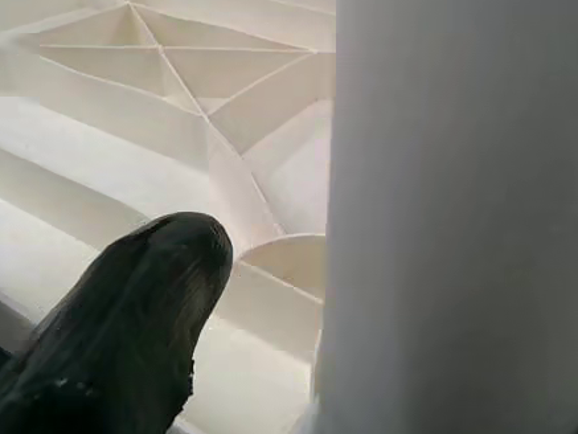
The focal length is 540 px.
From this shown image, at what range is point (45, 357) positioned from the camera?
0.06m

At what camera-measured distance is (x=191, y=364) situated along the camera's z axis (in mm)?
82

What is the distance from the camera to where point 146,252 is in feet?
0.25

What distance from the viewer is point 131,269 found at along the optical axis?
7.2 centimetres

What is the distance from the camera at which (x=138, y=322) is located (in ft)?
0.22

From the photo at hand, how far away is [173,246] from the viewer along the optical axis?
78mm

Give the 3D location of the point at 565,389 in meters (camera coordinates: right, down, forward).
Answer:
(0.030, 0.019, 0.057)

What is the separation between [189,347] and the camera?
8.1 centimetres

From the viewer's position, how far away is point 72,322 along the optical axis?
6.5cm

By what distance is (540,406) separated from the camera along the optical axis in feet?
0.19
